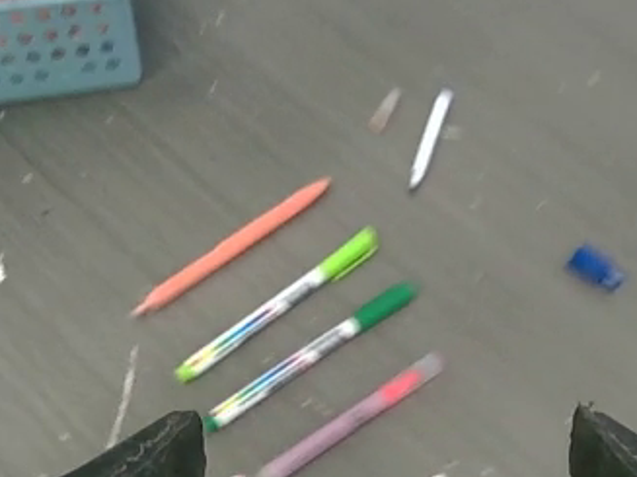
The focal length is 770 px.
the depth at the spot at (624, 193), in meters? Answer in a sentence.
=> From where the picture was taken, the spot at (624, 193) is about 0.494 meters away.
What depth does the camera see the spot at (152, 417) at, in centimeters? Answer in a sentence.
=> Seen from the camera, the spot at (152, 417) lies at a depth of 41.1 centimeters.
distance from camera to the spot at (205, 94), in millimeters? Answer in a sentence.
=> Seen from the camera, the spot at (205, 94) lies at a depth of 539 millimeters.
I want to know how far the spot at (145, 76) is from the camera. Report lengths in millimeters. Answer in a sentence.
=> The estimated depth of the spot at (145, 76) from the camera is 548 millimeters.
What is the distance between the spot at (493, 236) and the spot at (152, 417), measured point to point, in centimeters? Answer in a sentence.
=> The actual distance between the spot at (493, 236) and the spot at (152, 417) is close to 23.0 centimeters.
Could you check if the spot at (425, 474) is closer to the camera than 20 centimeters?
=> No
